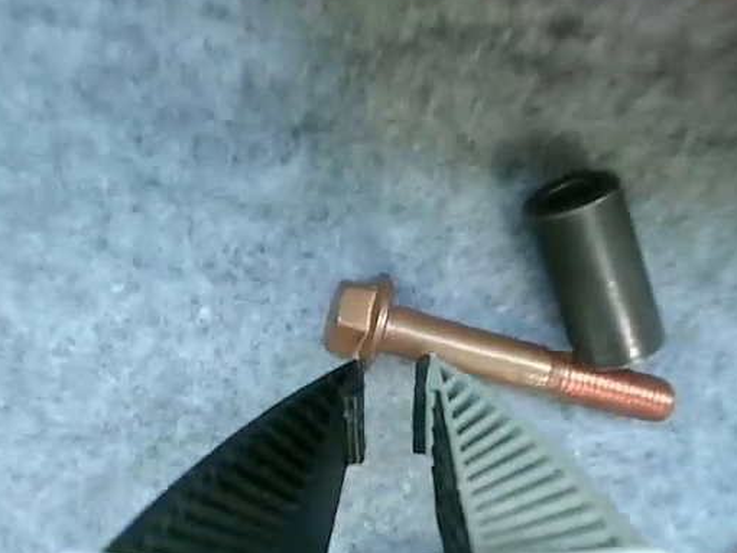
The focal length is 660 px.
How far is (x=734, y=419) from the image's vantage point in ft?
0.45

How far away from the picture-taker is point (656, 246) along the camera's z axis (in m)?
0.12

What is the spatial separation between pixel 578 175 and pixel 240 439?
72 millimetres

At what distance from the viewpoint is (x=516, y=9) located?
10.5 cm

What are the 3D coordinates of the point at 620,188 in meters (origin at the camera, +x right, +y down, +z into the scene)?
(0.041, -0.014, 0.106)

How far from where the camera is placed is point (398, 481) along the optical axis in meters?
0.15

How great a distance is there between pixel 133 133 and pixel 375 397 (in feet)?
0.23

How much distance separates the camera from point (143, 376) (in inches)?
5.41

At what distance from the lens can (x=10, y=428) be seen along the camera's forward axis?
0.14m

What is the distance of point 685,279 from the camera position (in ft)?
0.41

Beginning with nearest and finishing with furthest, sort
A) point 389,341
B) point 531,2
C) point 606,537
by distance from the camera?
1. point 606,537
2. point 531,2
3. point 389,341

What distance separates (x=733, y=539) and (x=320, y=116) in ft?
0.44

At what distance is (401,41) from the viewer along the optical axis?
0.353 feet

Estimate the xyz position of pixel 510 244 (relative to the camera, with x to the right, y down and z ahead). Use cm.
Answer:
(2.7, -0.6, 12.2)

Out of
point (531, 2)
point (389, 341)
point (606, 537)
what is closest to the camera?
point (606, 537)

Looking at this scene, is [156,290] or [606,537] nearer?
[606,537]

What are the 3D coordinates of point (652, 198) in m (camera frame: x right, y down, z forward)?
(0.051, -0.014, 0.117)

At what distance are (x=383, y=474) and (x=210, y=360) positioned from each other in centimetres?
4.6

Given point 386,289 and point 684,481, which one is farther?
point 684,481

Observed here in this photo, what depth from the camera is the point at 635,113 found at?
111 mm

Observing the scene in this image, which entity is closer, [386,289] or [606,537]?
[606,537]
